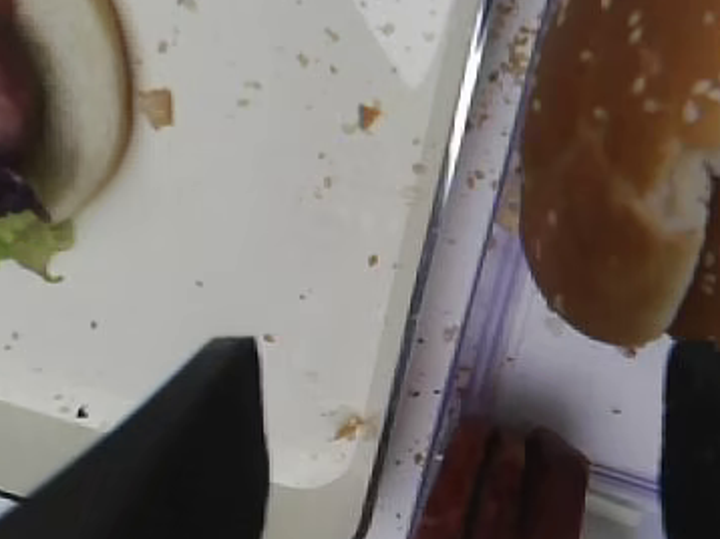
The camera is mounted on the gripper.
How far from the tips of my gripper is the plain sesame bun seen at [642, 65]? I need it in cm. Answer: 5.8cm
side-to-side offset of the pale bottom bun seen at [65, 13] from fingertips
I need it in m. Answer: 0.095m left
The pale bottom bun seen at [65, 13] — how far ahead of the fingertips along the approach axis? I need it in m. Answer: 0.133m
